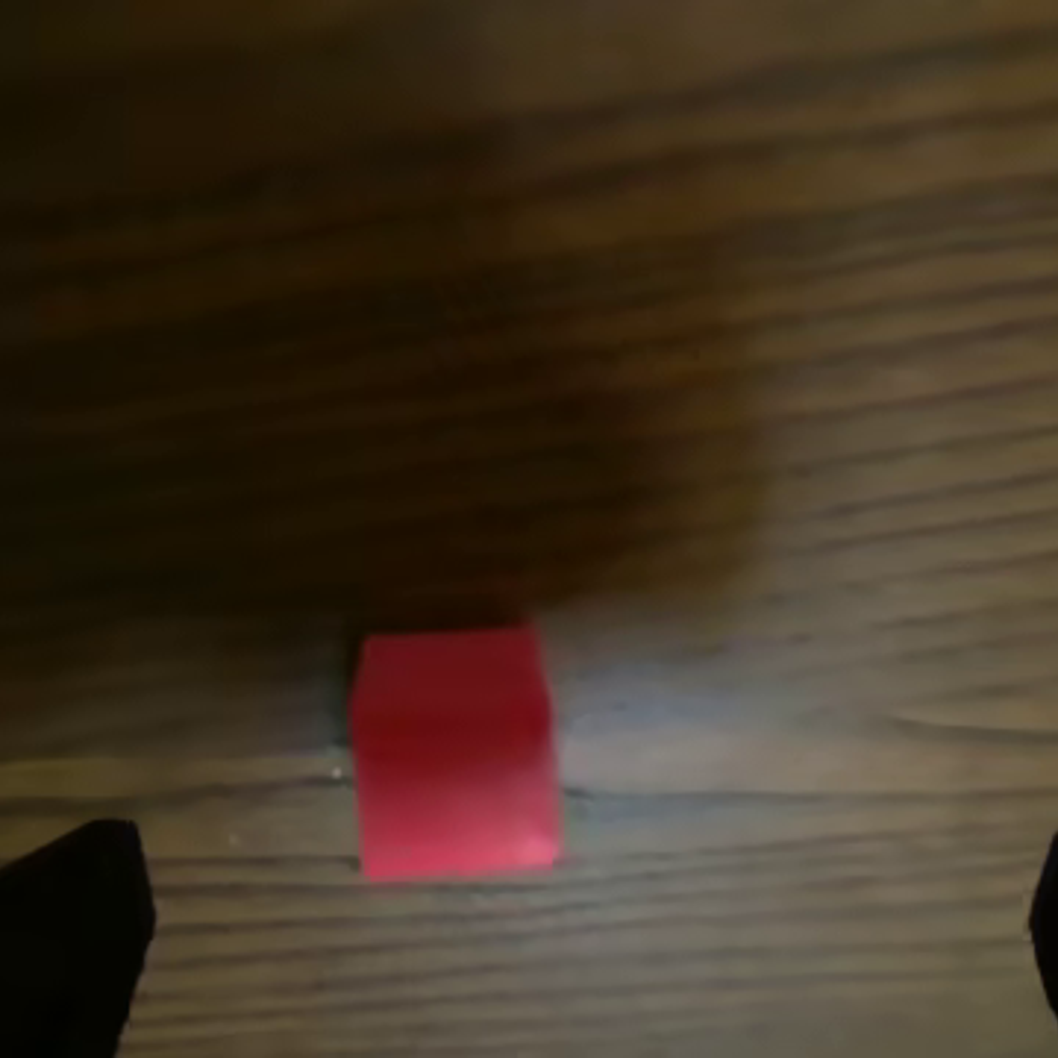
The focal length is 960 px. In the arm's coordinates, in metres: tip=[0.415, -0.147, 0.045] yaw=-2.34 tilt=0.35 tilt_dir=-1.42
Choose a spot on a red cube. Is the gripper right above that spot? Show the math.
Red cube: pixel (456, 753)
Spot straight below the gripper: (549, 770)
Offset right in the image ≈ -0.012 m
Offset up in the image ≈ 0.002 m
Image right, in the arm's axes = (cos(yaw), sin(yaw)) = (cos(-2.34), sin(-2.34)) = (-0.696, -0.718)
Image up, in the arm's axes = (-sin(yaw), cos(yaw)) = (0.718, -0.696)
Move = offset right × image right + offset up × image up = -0.012 × (-0.696, -0.718) + 0.002 × (0.718, -0.696) = (0.010, 0.007) m
New position = tip + move = (0.415, -0.147) + (0.010, 0.007) = (0.425, -0.140) m
Length of the move = √(0.010² + 0.007²) = 0.012 m
Lined up (within 0.02 m)? 0.012 < 0.02, so yes
